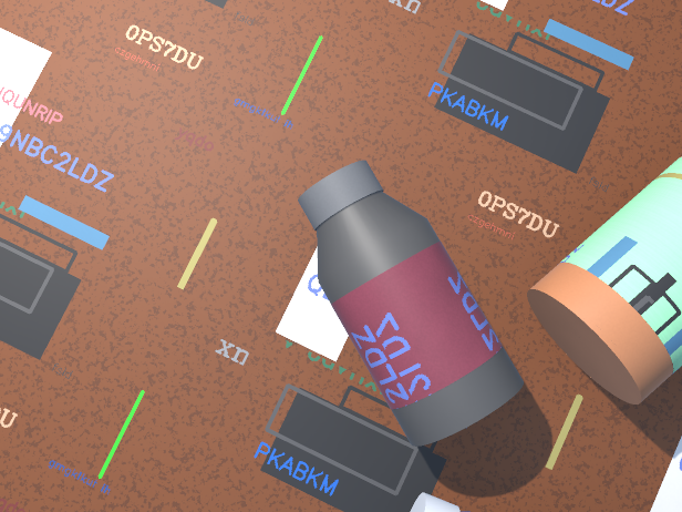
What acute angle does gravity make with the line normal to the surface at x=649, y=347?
19 deg
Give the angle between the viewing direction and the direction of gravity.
6 deg
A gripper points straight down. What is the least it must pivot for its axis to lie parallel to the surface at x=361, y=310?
47 deg
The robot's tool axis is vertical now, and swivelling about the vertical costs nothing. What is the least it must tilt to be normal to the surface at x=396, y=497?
0 deg
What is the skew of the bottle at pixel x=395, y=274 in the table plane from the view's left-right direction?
60 deg
